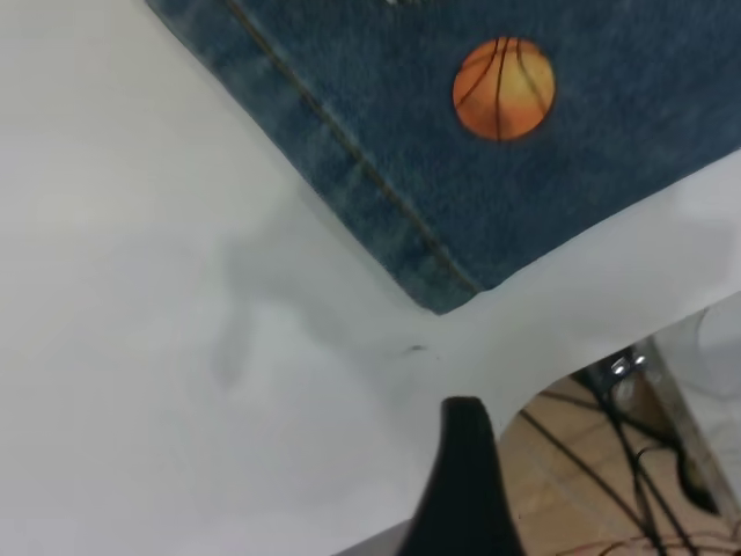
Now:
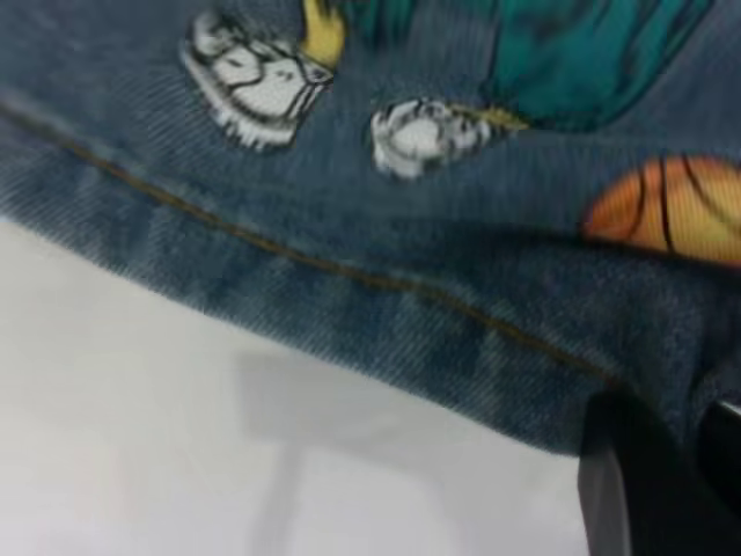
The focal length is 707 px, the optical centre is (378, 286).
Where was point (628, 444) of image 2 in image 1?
on the gripper
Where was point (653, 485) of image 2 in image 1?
on the gripper
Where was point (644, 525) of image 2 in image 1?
on the gripper
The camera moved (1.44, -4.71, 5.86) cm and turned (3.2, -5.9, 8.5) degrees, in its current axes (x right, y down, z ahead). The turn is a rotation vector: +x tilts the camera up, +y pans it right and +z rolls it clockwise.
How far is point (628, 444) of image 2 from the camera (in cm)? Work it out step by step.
Same point in image 1: it moves with the camera, so can't triangulate
Estimated depth: about 10.7 cm
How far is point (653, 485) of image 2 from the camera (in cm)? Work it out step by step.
Same point in image 1: it moves with the camera, so can't triangulate
Estimated depth: about 9.6 cm
